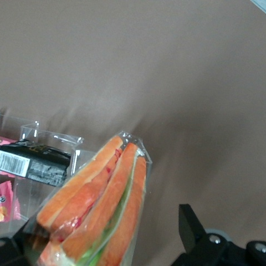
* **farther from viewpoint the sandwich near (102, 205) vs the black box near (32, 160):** the black box
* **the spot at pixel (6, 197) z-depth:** 30.4 cm
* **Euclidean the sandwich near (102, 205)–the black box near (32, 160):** 11.8 cm
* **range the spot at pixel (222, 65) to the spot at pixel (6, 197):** 38.6 cm
